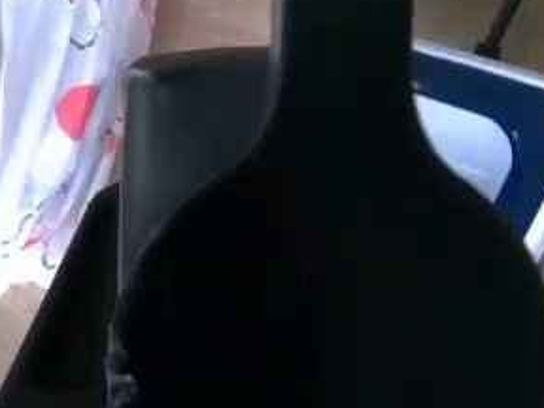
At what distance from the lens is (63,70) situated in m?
0.264

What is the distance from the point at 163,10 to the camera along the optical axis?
32.1cm

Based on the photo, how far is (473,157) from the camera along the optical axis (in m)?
0.187

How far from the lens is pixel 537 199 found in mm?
182

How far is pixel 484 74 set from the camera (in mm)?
186

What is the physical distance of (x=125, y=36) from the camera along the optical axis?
11.02 inches

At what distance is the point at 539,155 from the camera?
0.593ft

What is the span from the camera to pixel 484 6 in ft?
0.819

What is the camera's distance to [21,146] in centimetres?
27.3
